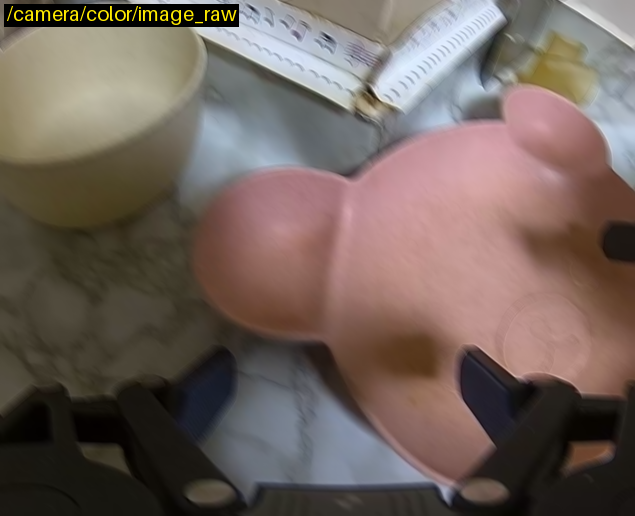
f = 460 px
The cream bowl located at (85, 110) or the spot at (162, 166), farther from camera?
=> The cream bowl located at (85, 110)
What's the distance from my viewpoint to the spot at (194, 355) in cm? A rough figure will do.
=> Around 17 cm
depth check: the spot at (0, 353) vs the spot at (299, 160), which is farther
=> The spot at (299, 160)
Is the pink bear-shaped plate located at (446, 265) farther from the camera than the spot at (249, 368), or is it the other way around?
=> The pink bear-shaped plate located at (446, 265)
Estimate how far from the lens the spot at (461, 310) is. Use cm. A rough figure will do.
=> Around 19 cm
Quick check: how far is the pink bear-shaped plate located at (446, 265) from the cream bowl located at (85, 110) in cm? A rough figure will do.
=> Around 20 cm
